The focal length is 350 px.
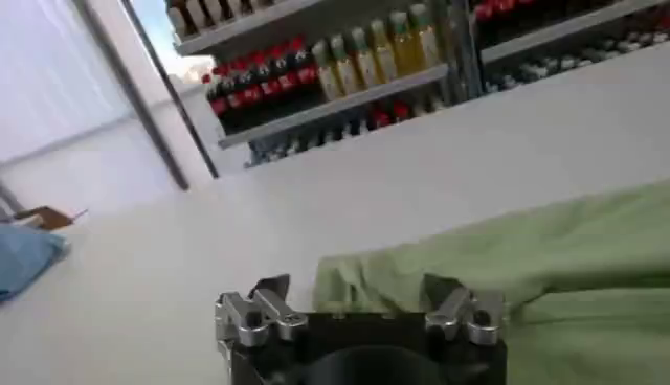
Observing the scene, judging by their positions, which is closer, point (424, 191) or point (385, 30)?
point (424, 191)

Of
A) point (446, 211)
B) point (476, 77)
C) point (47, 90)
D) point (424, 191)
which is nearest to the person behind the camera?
point (446, 211)

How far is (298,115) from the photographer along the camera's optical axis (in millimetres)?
1256

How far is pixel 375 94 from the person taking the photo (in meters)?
1.22

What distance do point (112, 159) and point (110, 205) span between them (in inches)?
13.30

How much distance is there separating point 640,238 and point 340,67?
1118 mm

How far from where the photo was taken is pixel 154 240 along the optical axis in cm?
49.3

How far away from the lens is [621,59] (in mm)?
494

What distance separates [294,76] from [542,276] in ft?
3.80

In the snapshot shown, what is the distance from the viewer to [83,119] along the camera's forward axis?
199.0 centimetres

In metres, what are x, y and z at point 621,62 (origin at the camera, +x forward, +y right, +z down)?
(0.483, 0.401, -0.190)

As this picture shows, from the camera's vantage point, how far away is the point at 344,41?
1.23 m

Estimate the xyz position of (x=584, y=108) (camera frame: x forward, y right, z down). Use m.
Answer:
(0.401, 0.292, -0.104)

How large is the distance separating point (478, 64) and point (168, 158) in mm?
1747

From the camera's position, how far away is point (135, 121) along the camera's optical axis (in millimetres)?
1983

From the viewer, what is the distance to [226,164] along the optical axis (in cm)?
197.0

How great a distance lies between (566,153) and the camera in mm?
331

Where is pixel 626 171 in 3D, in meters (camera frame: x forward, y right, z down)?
(0.278, 0.236, -0.021)

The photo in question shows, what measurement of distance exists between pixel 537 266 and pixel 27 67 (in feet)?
8.37

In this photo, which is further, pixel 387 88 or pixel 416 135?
pixel 387 88

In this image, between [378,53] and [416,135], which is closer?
[416,135]

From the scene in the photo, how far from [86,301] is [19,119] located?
90.83 inches

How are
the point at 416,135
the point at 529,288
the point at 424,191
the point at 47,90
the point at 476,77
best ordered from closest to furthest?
the point at 529,288 < the point at 424,191 < the point at 416,135 < the point at 476,77 < the point at 47,90
